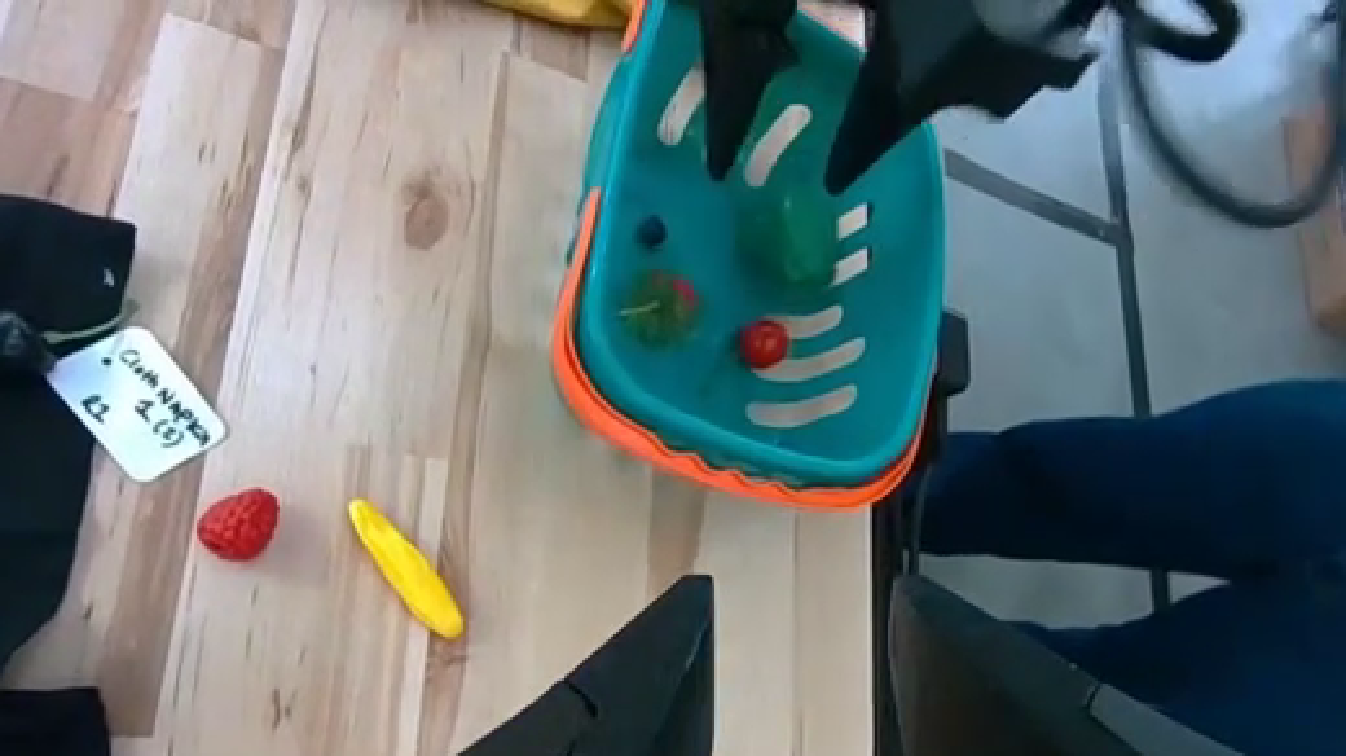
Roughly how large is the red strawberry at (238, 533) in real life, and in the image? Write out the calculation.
Real span: about 2.6 cm
Opposite edges: (238, 490), (238, 563)
Span in pixels = 563 - 490 = 73 px
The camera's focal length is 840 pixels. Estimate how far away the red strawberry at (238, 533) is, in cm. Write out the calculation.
Distance = focal length * real span / span in pixels = 840 * 2.6 / 73 = 29.9 cm
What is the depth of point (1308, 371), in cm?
258.2
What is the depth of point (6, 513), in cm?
27.5
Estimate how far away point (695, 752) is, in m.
0.083
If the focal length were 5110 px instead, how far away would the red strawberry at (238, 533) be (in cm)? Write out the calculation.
Distance = focal length * real span / span in pixels = 5110 * 2.6 / 73 = 182.0 cm
